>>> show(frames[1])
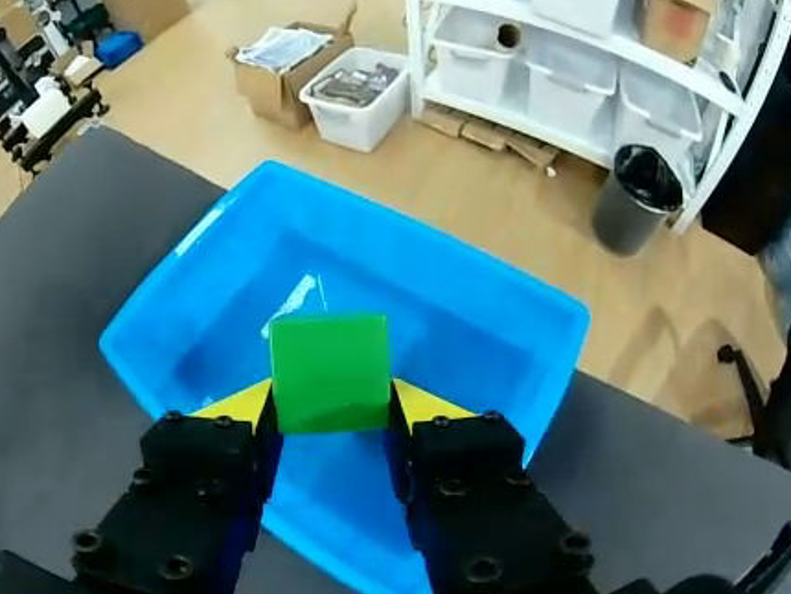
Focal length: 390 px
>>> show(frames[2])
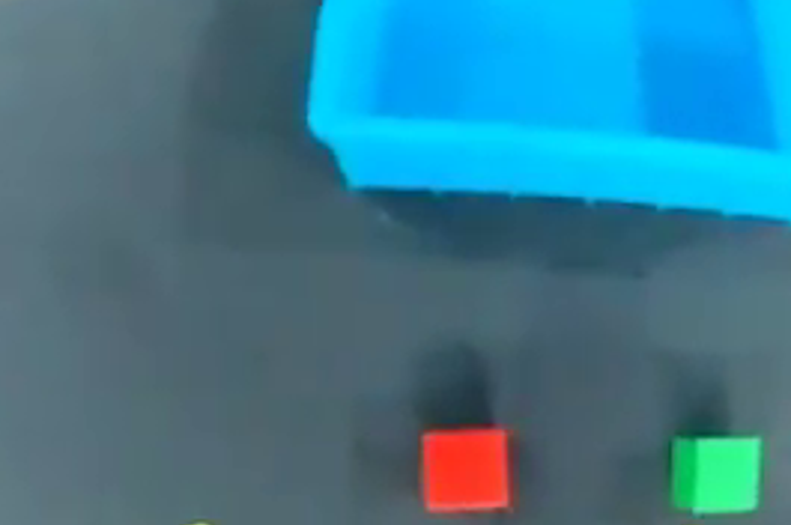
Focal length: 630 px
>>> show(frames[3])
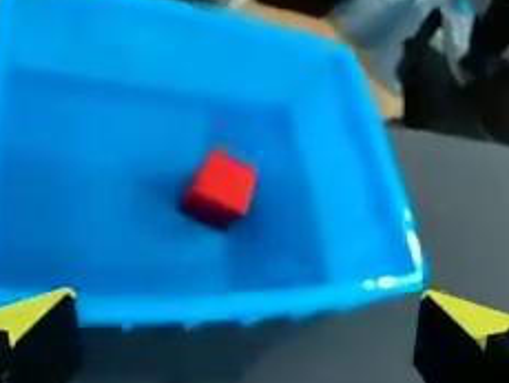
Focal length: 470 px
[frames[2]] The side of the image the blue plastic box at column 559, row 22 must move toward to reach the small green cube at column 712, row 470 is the right.
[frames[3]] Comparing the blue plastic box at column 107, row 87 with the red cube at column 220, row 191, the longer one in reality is the blue plastic box.
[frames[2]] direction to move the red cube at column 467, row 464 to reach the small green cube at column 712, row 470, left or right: right
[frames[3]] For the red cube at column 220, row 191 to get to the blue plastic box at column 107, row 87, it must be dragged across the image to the left.
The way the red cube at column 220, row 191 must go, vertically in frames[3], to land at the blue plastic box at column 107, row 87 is up.
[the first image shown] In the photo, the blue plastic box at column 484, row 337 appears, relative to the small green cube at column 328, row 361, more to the right.
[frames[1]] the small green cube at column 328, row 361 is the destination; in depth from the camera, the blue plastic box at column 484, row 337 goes closer
